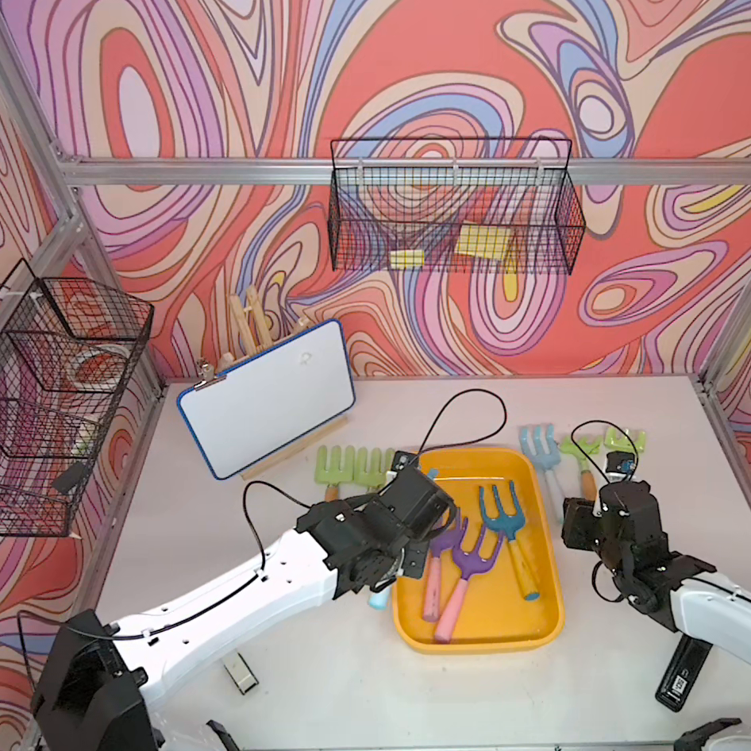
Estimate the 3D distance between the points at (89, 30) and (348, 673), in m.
0.960
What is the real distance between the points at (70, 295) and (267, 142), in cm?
40.9
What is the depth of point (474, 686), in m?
0.838
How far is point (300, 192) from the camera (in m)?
0.968
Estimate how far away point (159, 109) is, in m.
0.860
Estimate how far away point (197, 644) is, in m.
0.443
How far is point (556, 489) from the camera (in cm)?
103.8
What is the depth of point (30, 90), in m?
0.819
